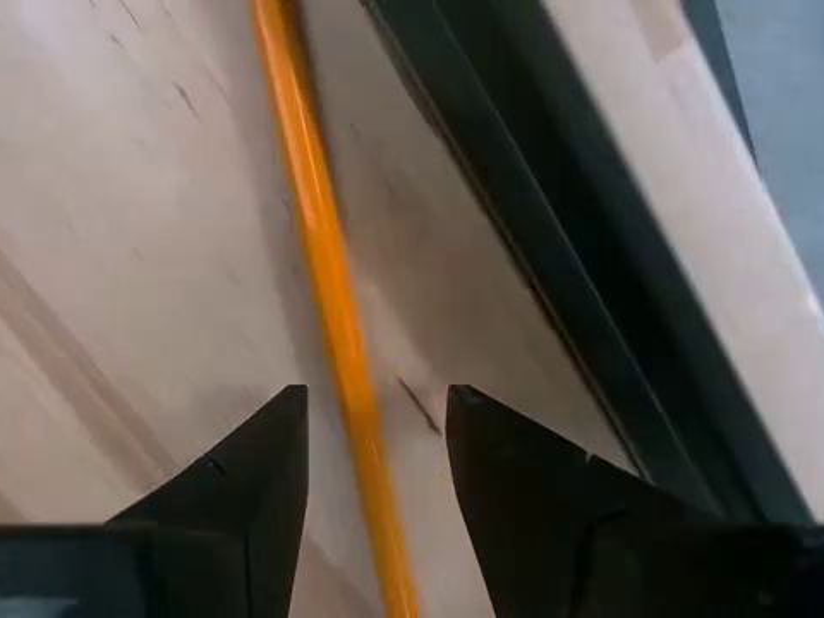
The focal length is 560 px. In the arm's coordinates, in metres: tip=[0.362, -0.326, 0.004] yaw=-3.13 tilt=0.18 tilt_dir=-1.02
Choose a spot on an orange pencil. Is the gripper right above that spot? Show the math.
Orange pencil: at (321, 273)
Going straight down, the gripper lands at: (388, 393)
Offset right in the picture ≈ -0.013 m
Offset up in the picture ≈ 0.026 m
Picture right, in the arm's axes = (cos(yaw), sin(yaw)) = (cos(-3.13), sin(-3.13)) = (-1.000, -0.012)
Picture up, in the arm's axes = (-sin(yaw), cos(yaw)) = (0.012, -1.000)
Move = offset right × picture right + offset up × picture up = -0.013 × (-1.000, -0.012) + 0.026 × (0.012, -1.000) = (0.013, -0.026) m
Target = tip + move = (0.362, -0.326) + (0.013, -0.026) = (0.375, -0.352) m
Length of the move = √(0.013² + (-0.026)²) = 0.029 m
Lined up (within 0.02 m)? 0.029 ≥ 0.02, so no
